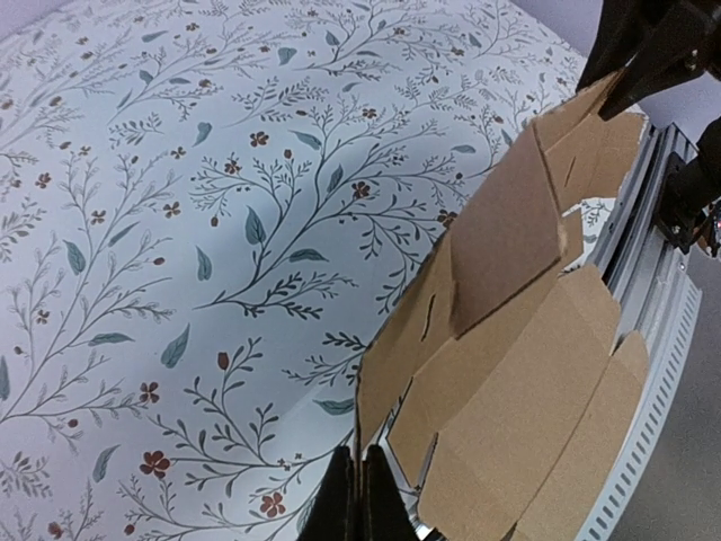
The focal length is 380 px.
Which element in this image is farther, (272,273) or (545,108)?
(545,108)

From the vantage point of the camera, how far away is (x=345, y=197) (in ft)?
0.963

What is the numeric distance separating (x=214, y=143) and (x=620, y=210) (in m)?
0.422

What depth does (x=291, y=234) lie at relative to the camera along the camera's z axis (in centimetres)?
27.3

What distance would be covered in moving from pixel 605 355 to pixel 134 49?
21.77 inches

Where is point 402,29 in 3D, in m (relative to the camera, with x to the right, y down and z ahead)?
(0.056, -0.287, 0.408)

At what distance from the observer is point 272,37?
36.0cm

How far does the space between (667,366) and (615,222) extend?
0.163 m

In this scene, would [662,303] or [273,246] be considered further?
[662,303]

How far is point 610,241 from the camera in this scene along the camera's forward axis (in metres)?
0.338

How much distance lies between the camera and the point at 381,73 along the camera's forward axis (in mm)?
363

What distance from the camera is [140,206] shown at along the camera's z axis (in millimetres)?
259

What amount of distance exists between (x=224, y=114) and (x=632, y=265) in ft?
1.398

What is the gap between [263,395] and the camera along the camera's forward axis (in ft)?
0.742

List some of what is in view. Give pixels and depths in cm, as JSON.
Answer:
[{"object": "paper box", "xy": [507, 372], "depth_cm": 25.0}]

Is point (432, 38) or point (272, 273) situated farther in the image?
point (432, 38)

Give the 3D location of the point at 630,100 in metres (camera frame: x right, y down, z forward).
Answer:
(0.142, -0.085, 0.152)

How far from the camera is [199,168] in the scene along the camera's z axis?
0.921ft
